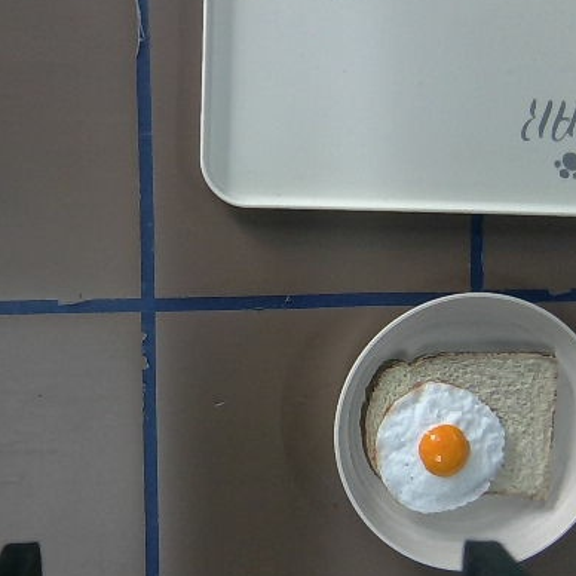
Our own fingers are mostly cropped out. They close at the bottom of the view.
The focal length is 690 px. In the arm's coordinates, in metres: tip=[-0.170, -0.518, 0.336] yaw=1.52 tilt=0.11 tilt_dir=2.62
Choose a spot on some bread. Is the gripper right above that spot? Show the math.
Bread: at (517, 383)
Going straight down, the gripper lands at: (190, 383)
Offset right in the image: about 0.232 m
Offset up in the image: about -0.002 m
Image right, in the arm's axes = (cos(yaw), sin(yaw)) = (cos(1.52), sin(1.52)) = (0.051, 0.999)
Image up, in the arm's axes = (-sin(yaw), cos(yaw)) = (-0.999, 0.051)
Move = offset right * image right + offset up * image up = 0.232 * (0.051, 0.999) + (-0.002) * (-0.999, 0.051) = (0.014, 0.232) m
Target = tip + move = (-0.170, -0.518) + (0.014, 0.232) = (-0.156, -0.286) m
Length of the move = sqrt(0.014^2 + 0.232^2) = 0.232 m
Lined up (within 0.02 m)? 0.232 >= 0.02, so no
